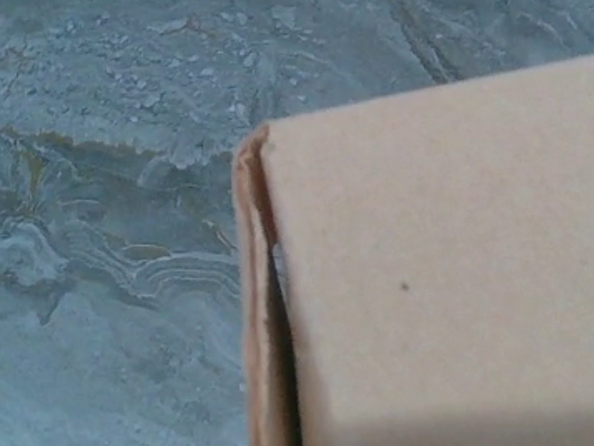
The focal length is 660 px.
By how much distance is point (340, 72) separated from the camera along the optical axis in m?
0.234

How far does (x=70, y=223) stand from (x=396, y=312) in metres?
0.205

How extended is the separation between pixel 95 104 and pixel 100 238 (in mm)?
51

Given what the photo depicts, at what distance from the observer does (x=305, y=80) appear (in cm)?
23.5

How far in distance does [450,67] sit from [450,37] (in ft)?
0.037

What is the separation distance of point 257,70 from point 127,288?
0.090 metres

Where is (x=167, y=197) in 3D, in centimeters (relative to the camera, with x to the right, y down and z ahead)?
(-4.6, -0.9, 23.1)

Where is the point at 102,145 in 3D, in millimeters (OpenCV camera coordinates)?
(-70, -28, 238)

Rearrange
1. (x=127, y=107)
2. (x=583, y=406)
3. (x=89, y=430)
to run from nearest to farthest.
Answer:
(x=583, y=406) → (x=89, y=430) → (x=127, y=107)

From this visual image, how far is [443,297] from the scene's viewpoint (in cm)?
4.7

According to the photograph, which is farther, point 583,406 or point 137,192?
point 137,192

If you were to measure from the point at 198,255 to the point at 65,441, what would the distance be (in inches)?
3.00

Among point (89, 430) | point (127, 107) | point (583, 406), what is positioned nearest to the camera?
point (583, 406)

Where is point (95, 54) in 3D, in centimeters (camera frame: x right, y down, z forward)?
(-7.5, -6.3, 24.6)

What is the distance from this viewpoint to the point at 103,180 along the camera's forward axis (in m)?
0.235

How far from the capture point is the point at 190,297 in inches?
8.75

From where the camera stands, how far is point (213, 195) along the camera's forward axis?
0.229 meters

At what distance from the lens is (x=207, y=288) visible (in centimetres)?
22.3

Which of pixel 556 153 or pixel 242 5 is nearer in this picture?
pixel 556 153

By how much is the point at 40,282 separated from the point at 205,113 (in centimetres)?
8.3

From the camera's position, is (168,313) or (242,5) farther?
(242,5)

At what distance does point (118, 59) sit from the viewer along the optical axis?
24.4cm

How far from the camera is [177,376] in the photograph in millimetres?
217
